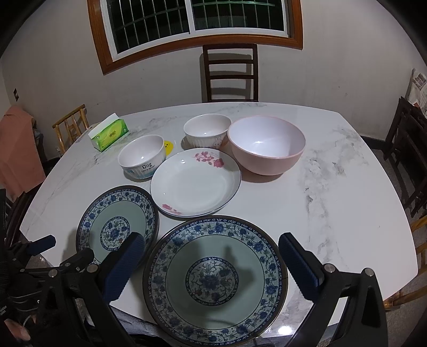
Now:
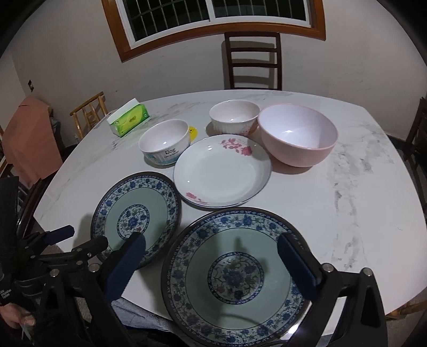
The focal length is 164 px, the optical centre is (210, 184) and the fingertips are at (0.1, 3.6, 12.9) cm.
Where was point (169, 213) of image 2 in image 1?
[147, 224]
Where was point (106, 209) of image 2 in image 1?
[89, 222]
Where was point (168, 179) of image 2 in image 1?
[146, 192]
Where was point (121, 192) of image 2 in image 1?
[103, 205]
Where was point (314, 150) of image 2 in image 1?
[282, 158]
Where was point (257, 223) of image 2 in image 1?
[228, 230]
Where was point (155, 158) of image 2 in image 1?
[134, 172]
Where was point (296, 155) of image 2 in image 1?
[265, 164]
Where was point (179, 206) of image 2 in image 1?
[156, 217]
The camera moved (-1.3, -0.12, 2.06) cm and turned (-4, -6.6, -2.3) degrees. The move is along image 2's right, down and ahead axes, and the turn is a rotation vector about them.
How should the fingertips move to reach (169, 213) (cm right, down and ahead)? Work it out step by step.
In image 1: (147, 224)
Lens distortion: small
With the camera's turn undone = (147, 224) rotated by (4, 6.6, 2.3) degrees = (167, 209)
Shift in y = 209 - 213 = -4 px, too small to triangulate
Depth by eye ≈ 25.8 cm
Right of the camera ≈ -6.8 cm
Down from the camera ≈ 4.7 cm
Offset = (right, down, depth) - fingertips = (-6.8, 4.7, 25.8) - (0.1, 3.6, 12.9) = (-6.9, 1.1, 12.9) cm
Is that point where the fingertips would close? no
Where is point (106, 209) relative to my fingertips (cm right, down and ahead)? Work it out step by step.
In image 1: (89, 222)
Lens distortion: too large to triangulate
Depth by eye ≈ 28.7 cm
Right of the camera ≈ -21.5 cm
Down from the camera ≈ 5.1 cm
Offset = (right, down, depth) - fingertips = (-21.5, 5.1, 28.7) - (0.1, 3.6, 12.9) = (-21.6, 1.5, 15.8) cm
Is that point where the fingertips would close? no
